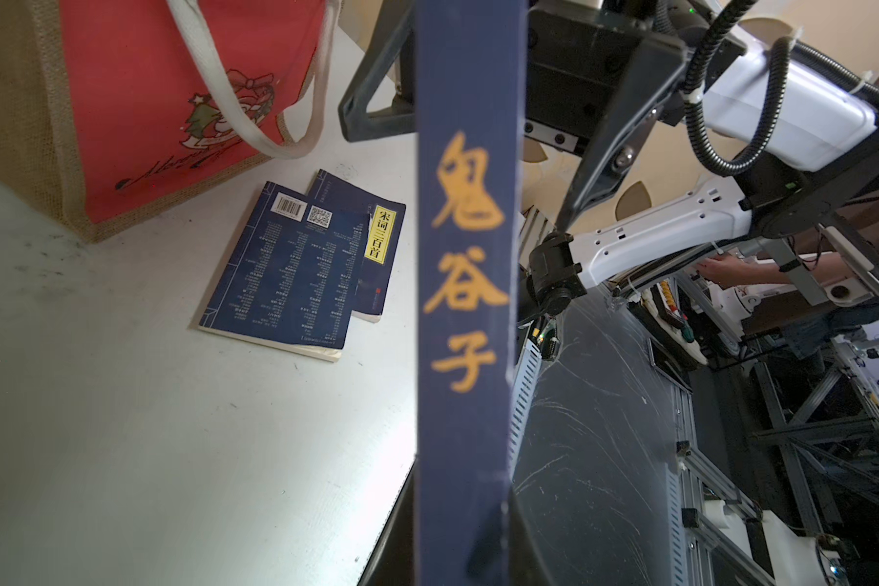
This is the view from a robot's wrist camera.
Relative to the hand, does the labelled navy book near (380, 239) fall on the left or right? Left for the labelled navy book near (380, 239).
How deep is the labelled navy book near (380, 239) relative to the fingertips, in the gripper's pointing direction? 37.7 cm.
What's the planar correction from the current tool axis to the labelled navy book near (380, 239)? Shift 11.2 cm left and 5.7 cm down.
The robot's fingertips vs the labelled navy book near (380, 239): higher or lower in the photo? The robot's fingertips are lower in the photo.
